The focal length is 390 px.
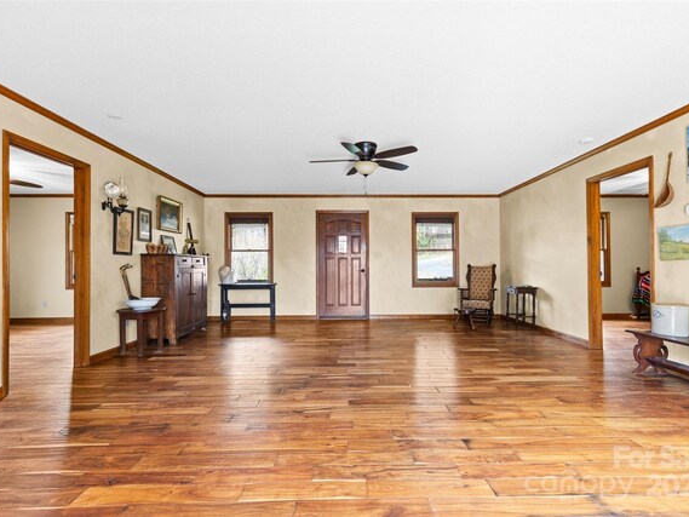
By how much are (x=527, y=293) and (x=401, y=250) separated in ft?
8.19

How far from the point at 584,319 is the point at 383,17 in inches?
184

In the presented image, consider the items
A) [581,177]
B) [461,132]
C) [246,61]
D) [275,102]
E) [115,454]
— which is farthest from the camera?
[581,177]

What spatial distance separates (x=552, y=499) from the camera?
1.75m

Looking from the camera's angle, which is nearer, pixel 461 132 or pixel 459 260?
pixel 461 132

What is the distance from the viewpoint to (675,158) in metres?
3.68

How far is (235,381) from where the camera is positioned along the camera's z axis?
3614 millimetres

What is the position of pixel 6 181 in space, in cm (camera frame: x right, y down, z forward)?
(-279, -64, 330)

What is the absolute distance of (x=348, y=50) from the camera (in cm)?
257

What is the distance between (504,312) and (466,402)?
5.26m

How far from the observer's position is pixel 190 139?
4480 millimetres

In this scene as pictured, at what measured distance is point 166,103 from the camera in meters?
3.47

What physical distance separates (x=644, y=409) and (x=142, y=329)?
16.4ft

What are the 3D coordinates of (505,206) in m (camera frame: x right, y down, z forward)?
(3.17, -1.02, 7.67)

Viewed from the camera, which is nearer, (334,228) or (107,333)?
(107,333)

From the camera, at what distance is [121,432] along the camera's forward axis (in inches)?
99.3

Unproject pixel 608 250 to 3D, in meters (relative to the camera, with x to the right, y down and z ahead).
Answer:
(5.38, -0.17, 7.91)

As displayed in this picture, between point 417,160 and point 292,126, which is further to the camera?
point 417,160

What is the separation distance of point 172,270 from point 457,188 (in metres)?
5.02

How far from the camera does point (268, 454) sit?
221 centimetres

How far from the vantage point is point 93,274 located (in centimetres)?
440

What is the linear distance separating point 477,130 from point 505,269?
426cm

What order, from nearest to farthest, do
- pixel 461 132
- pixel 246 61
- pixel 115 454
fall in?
pixel 115 454, pixel 246 61, pixel 461 132
